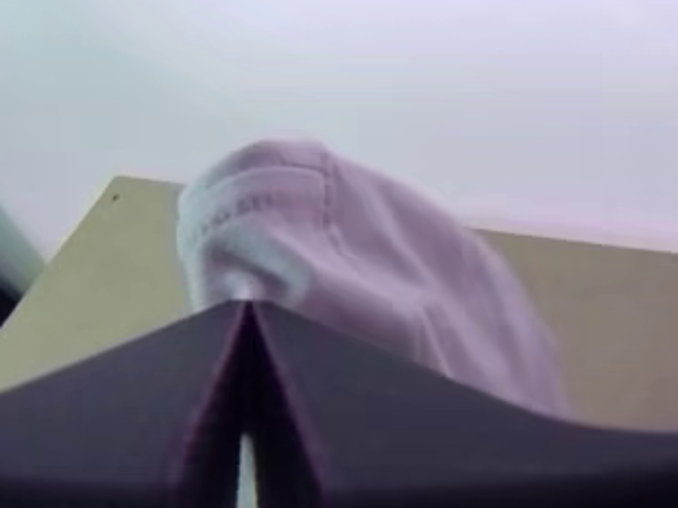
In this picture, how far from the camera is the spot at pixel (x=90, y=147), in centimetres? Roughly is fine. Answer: About 74 centimetres.
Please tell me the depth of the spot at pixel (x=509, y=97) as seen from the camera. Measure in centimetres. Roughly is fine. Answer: About 43 centimetres.
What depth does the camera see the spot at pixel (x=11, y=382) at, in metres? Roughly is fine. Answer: About 0.60 metres.
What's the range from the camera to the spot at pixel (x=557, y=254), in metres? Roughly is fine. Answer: About 0.47 metres.
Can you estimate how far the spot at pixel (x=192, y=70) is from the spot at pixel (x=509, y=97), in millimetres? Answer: About 249 millimetres.
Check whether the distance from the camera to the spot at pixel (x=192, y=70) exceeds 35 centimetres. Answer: Yes.
